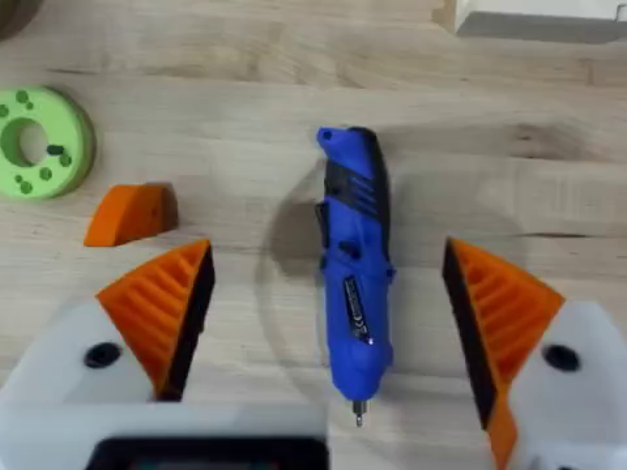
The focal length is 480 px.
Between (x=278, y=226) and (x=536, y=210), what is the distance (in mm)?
201

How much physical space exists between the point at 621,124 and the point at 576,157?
0.04m

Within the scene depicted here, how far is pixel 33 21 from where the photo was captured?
37.7cm

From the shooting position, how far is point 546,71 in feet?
1.17

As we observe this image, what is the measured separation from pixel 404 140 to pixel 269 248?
0.14 meters

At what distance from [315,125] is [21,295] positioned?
28.1cm

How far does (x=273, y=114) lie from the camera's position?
0.37m

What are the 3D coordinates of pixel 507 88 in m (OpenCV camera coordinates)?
(0.148, -0.112, 0.360)

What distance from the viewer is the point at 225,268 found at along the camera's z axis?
1.273 feet

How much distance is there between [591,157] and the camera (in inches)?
14.25

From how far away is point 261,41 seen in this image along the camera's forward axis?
1.207ft

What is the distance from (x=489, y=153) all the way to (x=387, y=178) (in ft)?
0.28

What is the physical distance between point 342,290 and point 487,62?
205 millimetres

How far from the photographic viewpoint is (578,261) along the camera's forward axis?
0.37 meters

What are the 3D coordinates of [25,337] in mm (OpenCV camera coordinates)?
(-242, 86, 405)

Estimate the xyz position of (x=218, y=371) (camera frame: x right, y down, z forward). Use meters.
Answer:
(-0.078, 0.113, 0.397)

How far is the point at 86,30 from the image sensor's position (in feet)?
1.23

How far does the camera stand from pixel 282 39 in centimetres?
36.7

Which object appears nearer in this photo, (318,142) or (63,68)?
(318,142)

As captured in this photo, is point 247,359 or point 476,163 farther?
point 247,359
